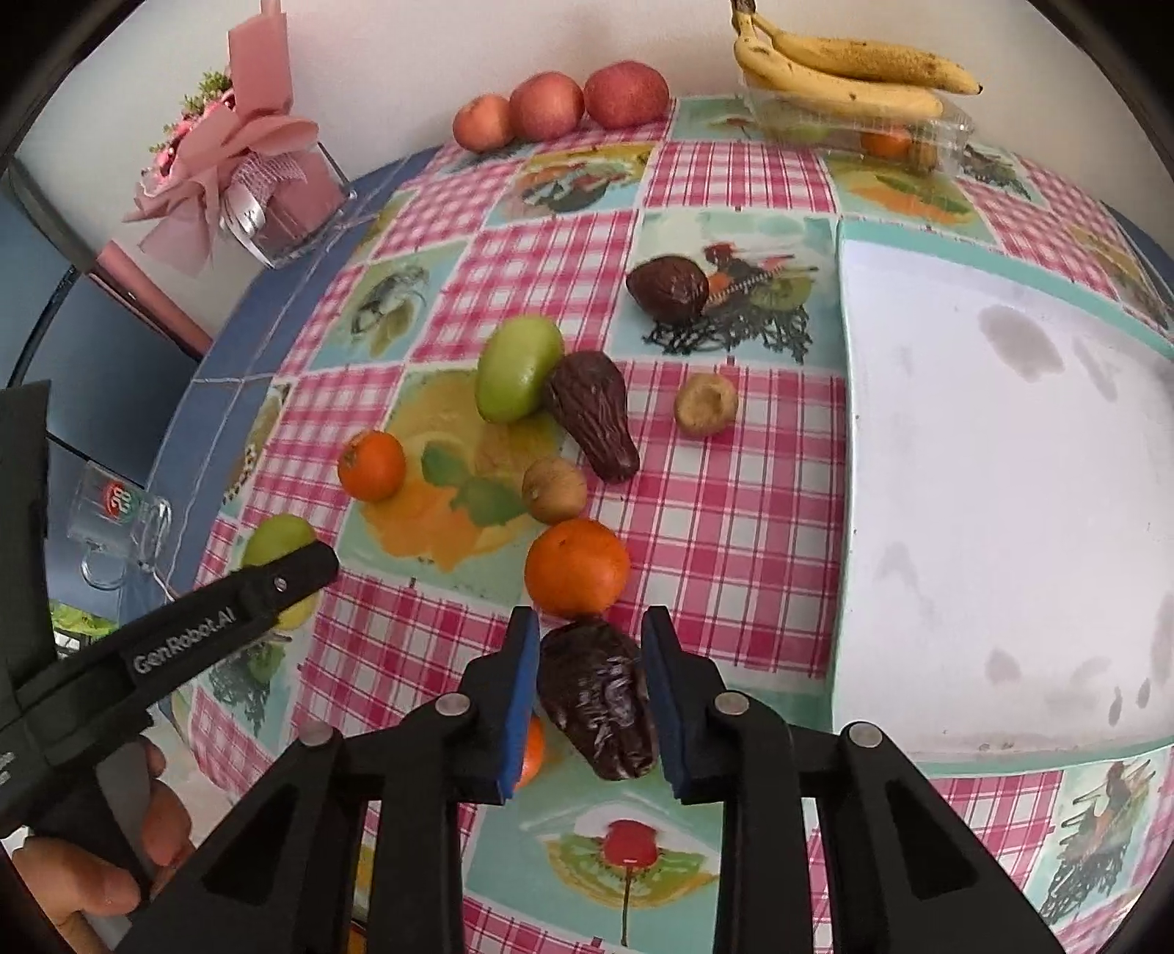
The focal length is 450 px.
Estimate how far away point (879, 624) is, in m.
0.126
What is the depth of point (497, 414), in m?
0.185
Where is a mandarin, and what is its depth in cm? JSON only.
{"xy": [578, 565], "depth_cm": 14.0}
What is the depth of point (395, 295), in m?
0.281
